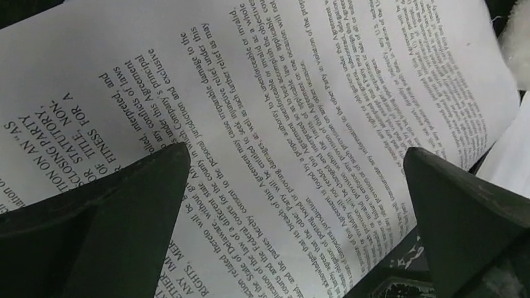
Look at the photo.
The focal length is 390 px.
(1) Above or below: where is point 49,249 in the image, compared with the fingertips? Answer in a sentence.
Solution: In the image, point 49,249 is below the fingertips.
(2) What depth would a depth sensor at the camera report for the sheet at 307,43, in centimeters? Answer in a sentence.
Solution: That's 17.3 cm.
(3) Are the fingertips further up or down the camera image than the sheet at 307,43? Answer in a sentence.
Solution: The fingertips are further down in the camera image.
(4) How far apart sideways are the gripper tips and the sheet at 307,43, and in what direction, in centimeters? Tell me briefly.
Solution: For the sheet at 307,43: 0.6 cm to the right.
